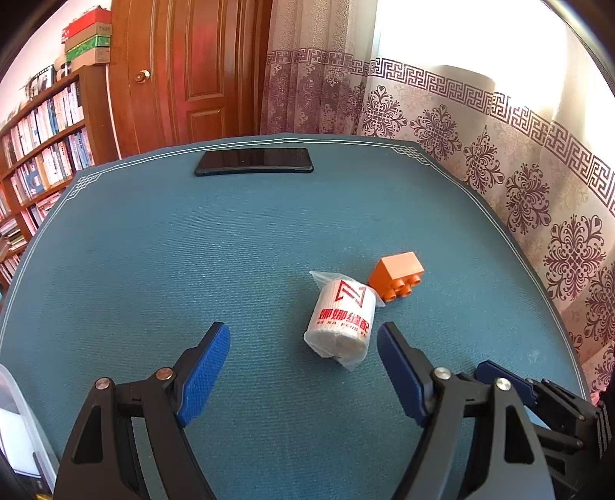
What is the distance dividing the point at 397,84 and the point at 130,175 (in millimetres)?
546

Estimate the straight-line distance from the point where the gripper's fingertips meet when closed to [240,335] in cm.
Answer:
4.8

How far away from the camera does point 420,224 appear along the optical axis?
9.81 inches

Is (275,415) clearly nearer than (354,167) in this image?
Yes

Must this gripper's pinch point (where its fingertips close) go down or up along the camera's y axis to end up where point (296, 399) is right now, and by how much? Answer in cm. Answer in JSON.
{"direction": "down", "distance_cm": 4.7}

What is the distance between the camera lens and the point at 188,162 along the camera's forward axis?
31.6cm

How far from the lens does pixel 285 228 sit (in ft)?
0.734

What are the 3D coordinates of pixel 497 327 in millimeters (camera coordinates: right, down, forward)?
(185, 61, 160)

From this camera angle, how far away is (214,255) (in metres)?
0.194

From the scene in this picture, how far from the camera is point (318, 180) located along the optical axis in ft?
0.961

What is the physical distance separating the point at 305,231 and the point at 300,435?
172mm

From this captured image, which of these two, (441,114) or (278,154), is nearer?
(278,154)

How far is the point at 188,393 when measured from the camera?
64 mm

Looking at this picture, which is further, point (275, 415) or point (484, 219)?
point (484, 219)

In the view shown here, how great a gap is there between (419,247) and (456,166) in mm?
323

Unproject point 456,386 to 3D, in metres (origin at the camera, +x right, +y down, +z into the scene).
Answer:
(0.054, 0.043, 0.061)

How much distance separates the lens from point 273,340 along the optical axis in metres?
0.149

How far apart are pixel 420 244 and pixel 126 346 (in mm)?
282

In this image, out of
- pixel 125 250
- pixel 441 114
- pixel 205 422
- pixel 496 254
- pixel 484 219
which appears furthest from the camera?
pixel 441 114

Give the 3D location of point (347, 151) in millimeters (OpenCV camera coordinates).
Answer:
(78, -195, 374)

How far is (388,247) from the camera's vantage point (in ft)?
0.715

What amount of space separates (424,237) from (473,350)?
13.3 centimetres

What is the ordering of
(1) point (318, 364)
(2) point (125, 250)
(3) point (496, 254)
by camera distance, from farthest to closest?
(3) point (496, 254)
(2) point (125, 250)
(1) point (318, 364)

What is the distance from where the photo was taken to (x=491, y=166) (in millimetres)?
276

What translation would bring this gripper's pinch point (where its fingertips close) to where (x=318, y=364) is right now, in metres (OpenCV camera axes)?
(0.010, 0.030, 0.010)

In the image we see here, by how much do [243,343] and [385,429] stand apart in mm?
108

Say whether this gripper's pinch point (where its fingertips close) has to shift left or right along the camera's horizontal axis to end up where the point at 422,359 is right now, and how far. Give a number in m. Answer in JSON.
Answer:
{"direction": "right", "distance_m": 0.048}
